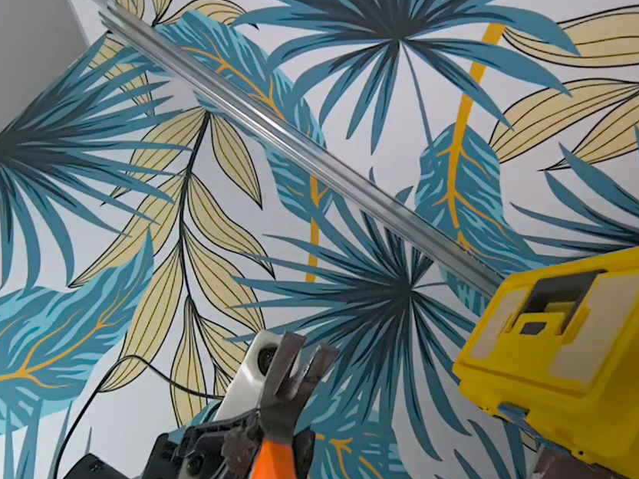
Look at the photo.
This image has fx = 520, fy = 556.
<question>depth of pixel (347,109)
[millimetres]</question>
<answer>755</answer>
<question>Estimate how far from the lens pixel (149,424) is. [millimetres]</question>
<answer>721</answer>
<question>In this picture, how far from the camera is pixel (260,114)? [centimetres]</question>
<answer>86.7</answer>
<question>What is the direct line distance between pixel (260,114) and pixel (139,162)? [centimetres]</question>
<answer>21.0</answer>
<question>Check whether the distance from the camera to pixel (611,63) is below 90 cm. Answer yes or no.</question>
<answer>yes</answer>
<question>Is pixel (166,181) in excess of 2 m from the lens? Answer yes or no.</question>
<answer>no</answer>
